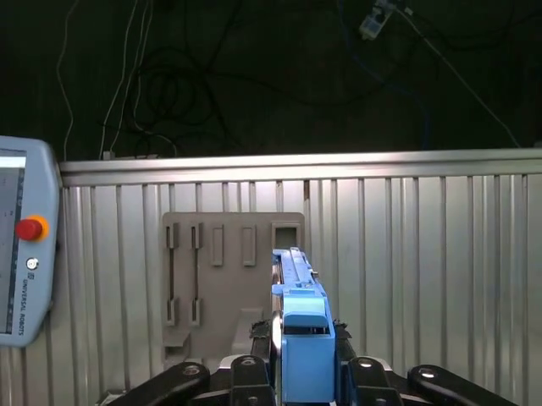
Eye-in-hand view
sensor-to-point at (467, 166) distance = 48.2cm
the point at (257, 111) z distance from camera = 129.6cm
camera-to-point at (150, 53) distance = 131.0cm
